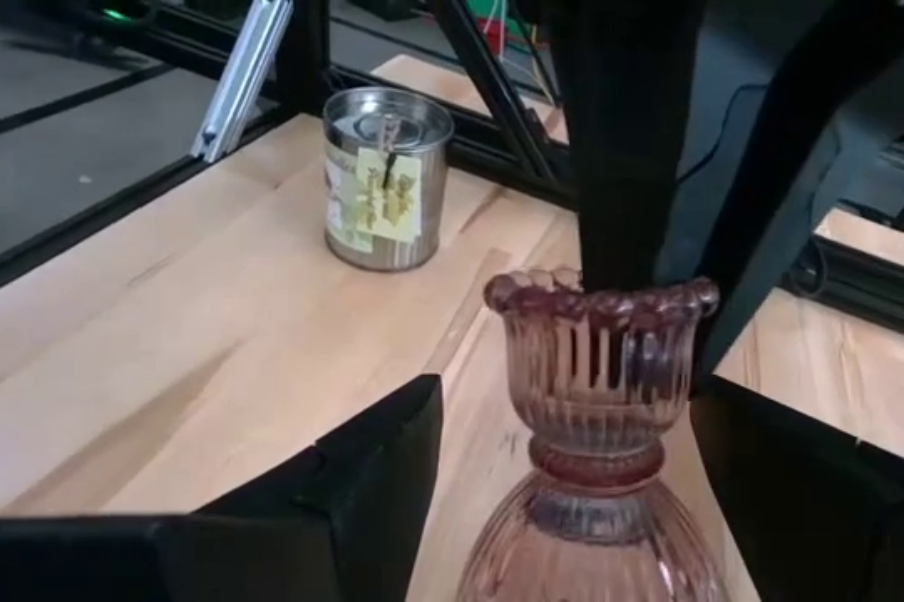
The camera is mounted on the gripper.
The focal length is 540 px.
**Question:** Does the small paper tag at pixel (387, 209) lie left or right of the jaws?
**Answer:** left

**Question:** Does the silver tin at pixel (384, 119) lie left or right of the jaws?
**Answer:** left

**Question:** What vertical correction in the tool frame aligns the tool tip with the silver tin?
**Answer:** 4.5 cm up

